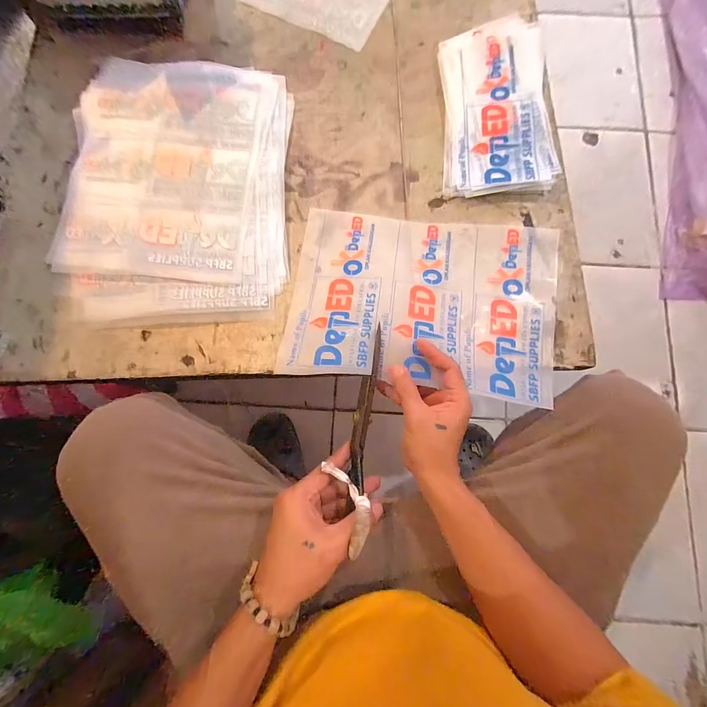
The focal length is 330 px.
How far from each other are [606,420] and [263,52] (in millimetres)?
686

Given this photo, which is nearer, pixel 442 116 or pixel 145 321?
pixel 145 321

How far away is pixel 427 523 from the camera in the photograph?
1.205ft

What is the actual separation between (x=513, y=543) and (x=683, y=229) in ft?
3.139

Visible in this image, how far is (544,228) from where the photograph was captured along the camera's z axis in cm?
42.8

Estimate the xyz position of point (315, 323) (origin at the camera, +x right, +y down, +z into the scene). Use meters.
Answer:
(-0.047, -0.036, 0.404)

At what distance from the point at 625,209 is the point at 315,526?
106.5 centimetres

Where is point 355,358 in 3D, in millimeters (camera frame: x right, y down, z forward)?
(1, 7, 371)

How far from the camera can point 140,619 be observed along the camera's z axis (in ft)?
1.043

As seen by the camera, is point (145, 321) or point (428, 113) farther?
point (428, 113)

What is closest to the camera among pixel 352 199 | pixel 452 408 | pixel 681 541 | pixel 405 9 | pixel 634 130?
pixel 452 408

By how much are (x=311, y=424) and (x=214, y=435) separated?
0.351 m

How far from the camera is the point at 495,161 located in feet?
1.468

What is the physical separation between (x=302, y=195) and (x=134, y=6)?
0.359 m

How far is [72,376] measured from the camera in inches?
15.56

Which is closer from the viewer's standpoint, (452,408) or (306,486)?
(306,486)

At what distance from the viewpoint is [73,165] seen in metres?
0.455

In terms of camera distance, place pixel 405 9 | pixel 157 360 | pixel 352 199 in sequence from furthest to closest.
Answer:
pixel 405 9 > pixel 352 199 > pixel 157 360

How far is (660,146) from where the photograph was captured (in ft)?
2.924

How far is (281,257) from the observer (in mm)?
436

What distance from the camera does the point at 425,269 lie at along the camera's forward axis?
0.427 meters

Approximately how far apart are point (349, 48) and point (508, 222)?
36.7 cm

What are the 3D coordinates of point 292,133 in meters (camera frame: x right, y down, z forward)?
(-0.089, -0.318, 0.490)
